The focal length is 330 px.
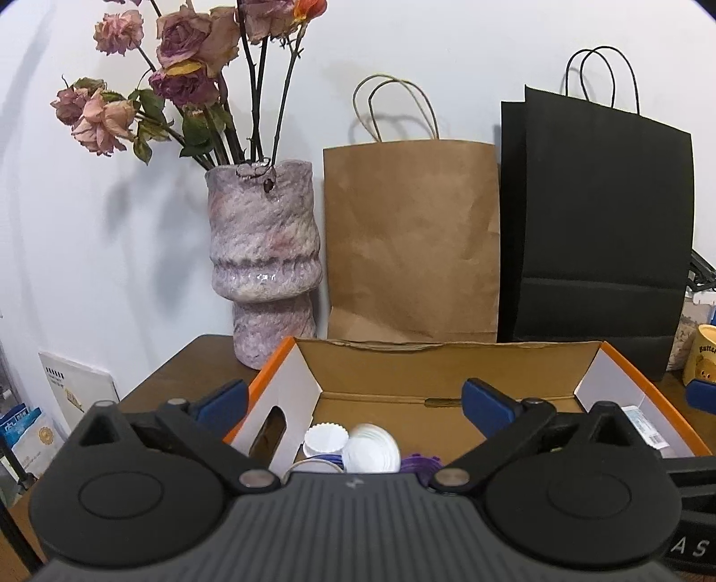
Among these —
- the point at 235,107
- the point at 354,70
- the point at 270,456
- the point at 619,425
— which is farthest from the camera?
the point at 235,107

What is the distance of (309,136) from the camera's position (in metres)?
0.398

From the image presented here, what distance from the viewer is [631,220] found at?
26.2 cm

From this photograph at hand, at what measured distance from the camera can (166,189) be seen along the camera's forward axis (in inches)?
17.85

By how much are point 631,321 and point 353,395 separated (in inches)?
13.09

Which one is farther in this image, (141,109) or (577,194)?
(141,109)

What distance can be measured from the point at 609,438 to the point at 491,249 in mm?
297

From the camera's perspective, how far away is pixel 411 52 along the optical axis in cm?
33.9

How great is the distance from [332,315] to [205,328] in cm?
25.0

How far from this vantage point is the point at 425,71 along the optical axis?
0.346 metres

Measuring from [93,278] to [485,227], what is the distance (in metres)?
0.721

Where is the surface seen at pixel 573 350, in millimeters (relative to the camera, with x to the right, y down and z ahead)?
(220, 52, 284)

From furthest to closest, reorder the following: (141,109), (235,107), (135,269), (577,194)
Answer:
(135,269) → (235,107) → (141,109) → (577,194)

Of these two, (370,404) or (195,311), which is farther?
(195,311)

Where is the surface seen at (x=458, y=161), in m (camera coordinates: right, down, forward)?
(0.110, -0.148, 0.328)

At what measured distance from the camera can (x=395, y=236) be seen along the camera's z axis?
362 mm

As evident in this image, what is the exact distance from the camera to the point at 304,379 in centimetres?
30.6

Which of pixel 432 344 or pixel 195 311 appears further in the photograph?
pixel 195 311

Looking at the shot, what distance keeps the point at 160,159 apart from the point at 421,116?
1.327 ft

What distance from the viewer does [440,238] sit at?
34.8 centimetres

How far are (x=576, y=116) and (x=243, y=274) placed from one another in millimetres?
389

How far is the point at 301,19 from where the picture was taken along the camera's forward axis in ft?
0.524

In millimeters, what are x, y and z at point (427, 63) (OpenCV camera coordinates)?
(91, -301, 341)
